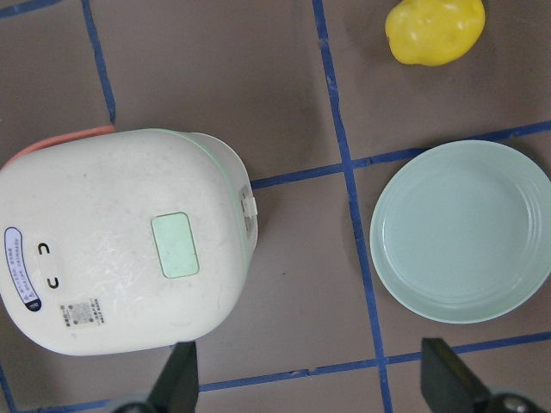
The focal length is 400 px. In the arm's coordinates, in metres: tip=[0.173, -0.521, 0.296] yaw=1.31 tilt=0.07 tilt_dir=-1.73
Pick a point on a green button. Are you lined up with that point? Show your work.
Green button: pixel (173, 236)
Spot straight below the gripper: (306, 225)
Gap right in the picture ≈ -0.091 m
Gap up in the picture ≈ 0.025 m, ignoring height (the point only appears below the landing spot because of the viewpoint)
Picture right, in the arm's axes = (cos(yaw), sin(yaw)) = (cos(1.31), sin(1.31)) = (0.258, 0.966)
Picture up, in the arm's axes = (-sin(yaw), cos(yaw)) = (-0.966, 0.258)
Move = gap right * picture right + gap up * picture up = -0.091 * (0.258, 0.966) + 0.025 * (-0.966, 0.258) = (-0.048, -0.081) m
New position = tip + move = (0.173, -0.521) + (-0.048, -0.081) = (0.125, -0.602) m
Length of the move = sqrt((-0.048)^2 + (-0.081)^2) = 0.094 m
Lined up (within 0.02 m)? 0.094 >= 0.02, so no
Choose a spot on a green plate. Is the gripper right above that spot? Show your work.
Green plate: pixel (460, 236)
Spot straight below the gripper: (306, 225)
Gap right in the picture ≈ 0.170 m
Gap up in the picture ≈ -0.014 m
Picture right, in the arm's axes = (cos(yaw), sin(yaw)) = (cos(1.31), sin(1.31)) = (0.258, 0.966)
Picture up, in the arm's axes = (-sin(yaw), cos(yaw)) = (-0.966, 0.258)
Move = gap right * picture right + gap up * picture up = 0.170 * (0.258, 0.966) + (-0.014) * (-0.966, 0.258) = (0.057, 0.161) m
New position = tip + move = (0.173, -0.521) + (0.057, 0.161) = (0.230, -0.360) m
Length of the move = sqrt(0.057^2 + 0.161^2) = 0.171 m
Lined up (within 0.02 m)? 0.171 >= 0.02, so no
